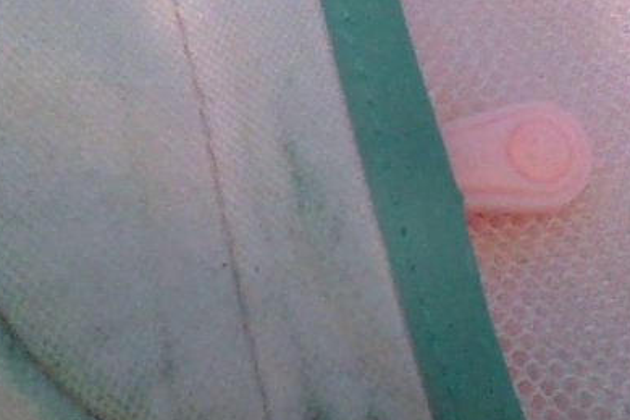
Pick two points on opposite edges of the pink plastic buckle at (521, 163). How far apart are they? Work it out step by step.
Real size ≈ 1.4 cm
Endpoints: (507, 107), (534, 211)
Size in pixels = √((534 − 507)² + (211 − 107)²) = 107 px
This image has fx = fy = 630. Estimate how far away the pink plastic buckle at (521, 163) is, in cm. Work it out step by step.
Distance = focal length × real size / size in pixels = 630 × 1.4 / 107 = 8.2 cm
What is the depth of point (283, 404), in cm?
7.0
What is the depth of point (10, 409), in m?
0.08
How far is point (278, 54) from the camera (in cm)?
7.4
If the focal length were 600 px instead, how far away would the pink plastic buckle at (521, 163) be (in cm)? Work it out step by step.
Distance = focal length × real size / size in pixels = 600 × 1.4 / 107 = 7.9 cm
